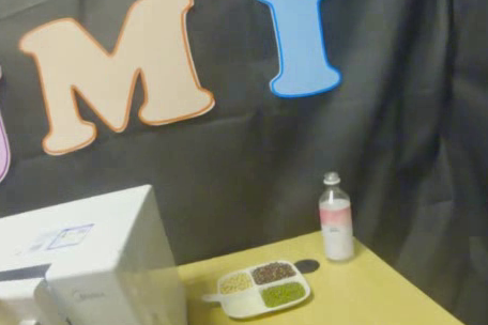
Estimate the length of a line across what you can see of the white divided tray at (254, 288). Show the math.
Real size ≈ 17.3 cm
Opposite edges: (207, 301), (304, 279)
Apparent size = √((304 − 207)² + (301 − 279)²) = 99 px
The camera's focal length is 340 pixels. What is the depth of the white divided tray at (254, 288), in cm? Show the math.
Depth = focal length × real size / apparent size = 340 × 17.3 / 99 = 59.4 cm
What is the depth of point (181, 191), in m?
0.657
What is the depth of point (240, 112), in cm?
63.9
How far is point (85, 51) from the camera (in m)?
0.511
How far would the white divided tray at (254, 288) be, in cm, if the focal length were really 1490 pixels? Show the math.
Depth = focal length × real size / apparent size = 1490 × 17.3 / 99 = 260.4 cm
